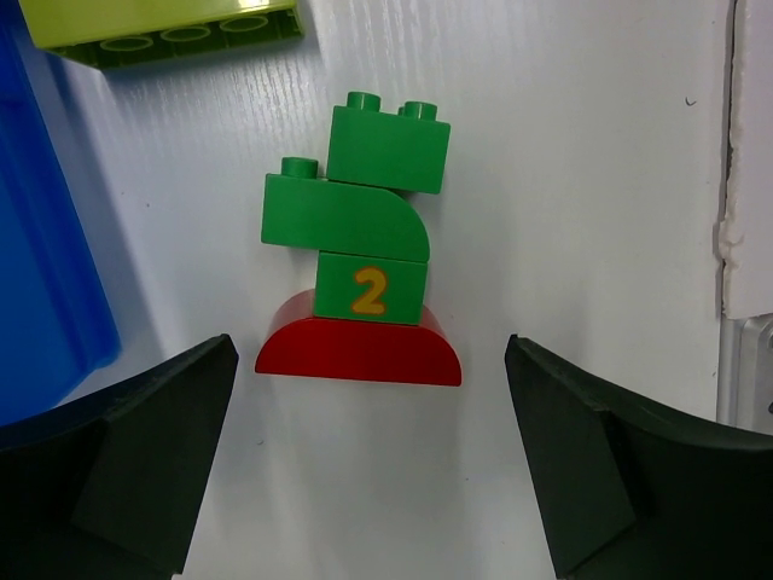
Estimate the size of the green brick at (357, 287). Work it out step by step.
Actual size ≈ 3.1 cm
Opposite edges: (317, 283), (422, 295)
Size in pixels = √((422 - 317)² + (295 - 283)²) = 106 px
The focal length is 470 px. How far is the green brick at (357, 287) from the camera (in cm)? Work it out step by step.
Distance from the camera = focal length · actual size / size in pixels = 470 · 3.1 / 106 = 13.7 cm
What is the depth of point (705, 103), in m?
0.161
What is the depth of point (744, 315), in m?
0.178
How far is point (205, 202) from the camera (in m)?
0.155
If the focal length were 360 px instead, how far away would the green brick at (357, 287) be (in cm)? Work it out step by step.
Distance from the camera = focal length · actual size / size in pixels = 360 · 3.1 / 106 = 10.5 cm
